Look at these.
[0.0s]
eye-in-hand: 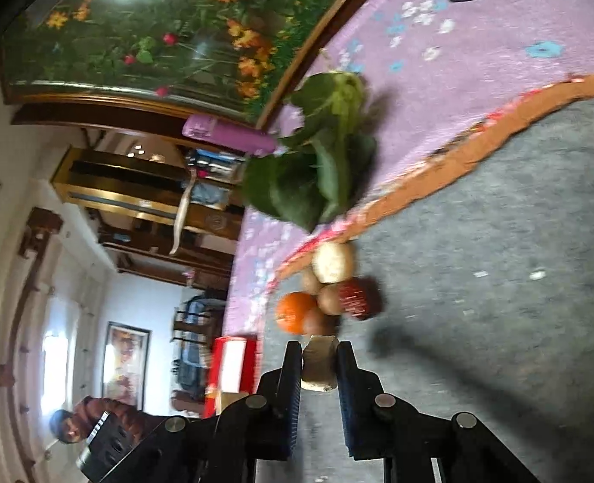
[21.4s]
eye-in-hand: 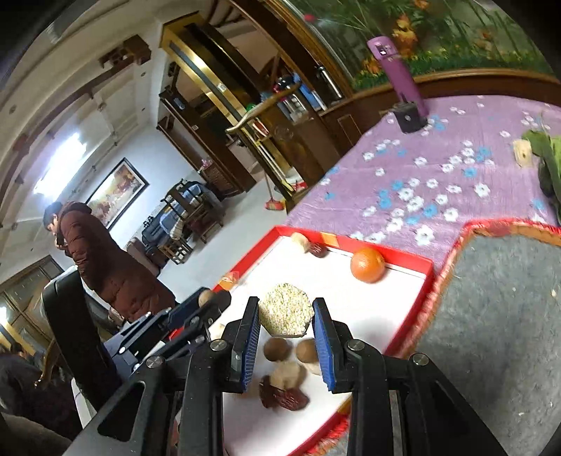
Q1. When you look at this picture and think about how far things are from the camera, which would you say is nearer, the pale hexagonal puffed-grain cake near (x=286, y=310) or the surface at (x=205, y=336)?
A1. The pale hexagonal puffed-grain cake near (x=286, y=310).

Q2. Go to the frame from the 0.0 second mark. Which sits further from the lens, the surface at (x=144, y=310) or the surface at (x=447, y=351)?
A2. The surface at (x=144, y=310).

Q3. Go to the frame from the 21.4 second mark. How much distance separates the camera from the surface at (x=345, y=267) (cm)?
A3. 24.6 centimeters.

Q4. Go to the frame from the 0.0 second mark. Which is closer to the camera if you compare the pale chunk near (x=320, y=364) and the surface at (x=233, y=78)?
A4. The pale chunk near (x=320, y=364).

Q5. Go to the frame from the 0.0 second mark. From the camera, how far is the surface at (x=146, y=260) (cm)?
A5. 470.0 centimeters.

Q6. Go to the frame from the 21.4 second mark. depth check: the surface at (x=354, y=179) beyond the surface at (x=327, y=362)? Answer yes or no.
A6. Yes.

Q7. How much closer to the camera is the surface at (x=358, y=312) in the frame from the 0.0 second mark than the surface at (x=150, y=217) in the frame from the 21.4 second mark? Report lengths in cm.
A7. 407.7 centimeters.

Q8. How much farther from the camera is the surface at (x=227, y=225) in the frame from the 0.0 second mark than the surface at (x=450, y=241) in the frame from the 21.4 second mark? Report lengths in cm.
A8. 112.0 centimeters.

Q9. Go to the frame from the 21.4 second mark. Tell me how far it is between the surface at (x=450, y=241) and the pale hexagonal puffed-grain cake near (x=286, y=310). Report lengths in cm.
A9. 18.8 centimeters.

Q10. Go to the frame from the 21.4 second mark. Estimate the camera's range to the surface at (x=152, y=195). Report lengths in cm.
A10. 433.8 centimeters.

